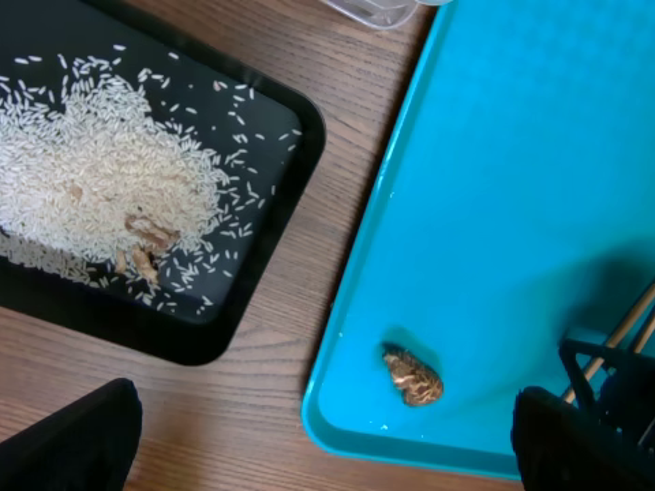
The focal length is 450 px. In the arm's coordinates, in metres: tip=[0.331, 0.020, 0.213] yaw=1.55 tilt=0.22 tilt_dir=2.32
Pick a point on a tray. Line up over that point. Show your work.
Tray: at (580, 128)
Spot straight below the gripper: (276, 202)
Error right in the image ≈ 0.219 m
Error up in the image ≈ 0.050 m
Image right, in the arm's axes = (cos(yaw), sin(yaw)) = (cos(1.55), sin(1.55)) = (0.021, 1.000)
Image up, in the arm's axes = (-sin(yaw), cos(yaw)) = (-1.000, 0.021)
Move = error right × image right + error up × image up = 0.219 × (0.021, 1.000) + 0.050 × (-1.000, 0.021) = (-0.045, 0.220) m
Goal = tip + move = (0.331, 0.020) + (-0.045, 0.220) = (0.286, 0.240) m
Length of the move = √((-0.045)² + 0.220²) = 0.225 m
Lined up to begin with (within 0.02 m)? 0.225 ≥ 0.02, so no
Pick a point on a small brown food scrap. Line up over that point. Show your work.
Small brown food scrap: at (416, 381)
Spot straight below the gripper: (276, 202)
Error right in the image ≈ 0.101 m
Error up in the image ≈ -0.133 m
Image right, in the arm's axes = (cos(yaw), sin(yaw)) = (cos(1.55), sin(1.55)) = (0.021, 1.000)
Image up, in the arm's axes = (-sin(yaw), cos(yaw)) = (-1.000, 0.021)
Move = error right × image right + error up × image up = 0.101 × (0.021, 1.000) + (-0.133) × (-1.000, 0.021) = (0.135, 0.098) m
Goal = tip + move = (0.331, 0.020) + (0.135, 0.098) = (0.466, 0.118) m
Length of the move = √(0.135² + 0.098²) = 0.167 m
Lined up to begin with (within 0.02 m)? 0.167 ≥ 0.02, so no
